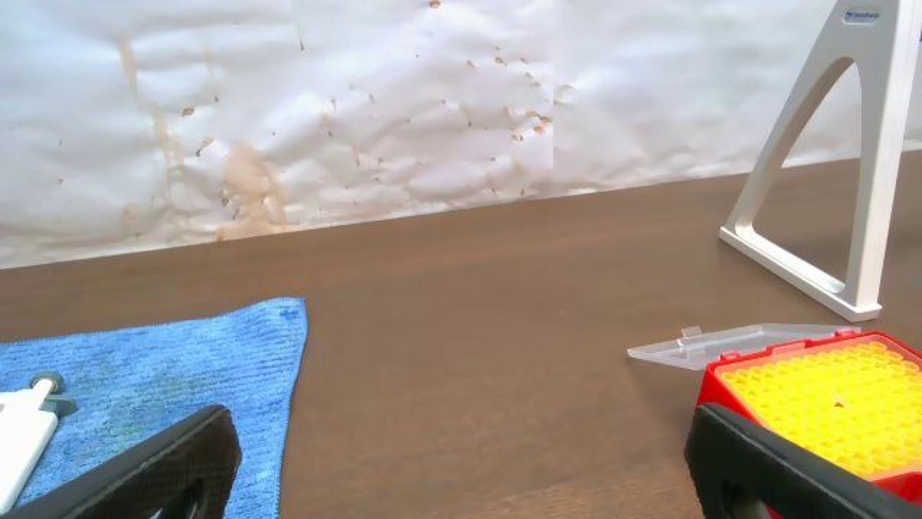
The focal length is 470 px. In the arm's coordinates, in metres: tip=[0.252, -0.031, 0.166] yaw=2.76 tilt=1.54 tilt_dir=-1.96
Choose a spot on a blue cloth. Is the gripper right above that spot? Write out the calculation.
Blue cloth: pixel (146, 374)
Spot straight below the gripper: below the image
Error right in the image ≈ -0.264 m
Error up in the image ≈ 0.199 m
Image right, in the arm's axes = (cos(yaw), sin(yaw)) = (cos(2.76), sin(2.76)) = (-0.928, 0.372)
Image up, in the arm's axes = (-sin(yaw), cos(yaw)) = (-0.372, -0.928)
Move = error right × image right + error up × image up = -0.264 × (-0.928, 0.372) + 0.199 × (-0.372, -0.928) = (0.171, -0.283) m
New position = tip + move = (0.252, -0.031) + (0.171, -0.283) = (0.423, -0.314) m
Distance to move = √(0.171² + (-0.283)²) = 0.331 m
Lined up (within 0.02 m)? 0.331 ≥ 0.02, so no
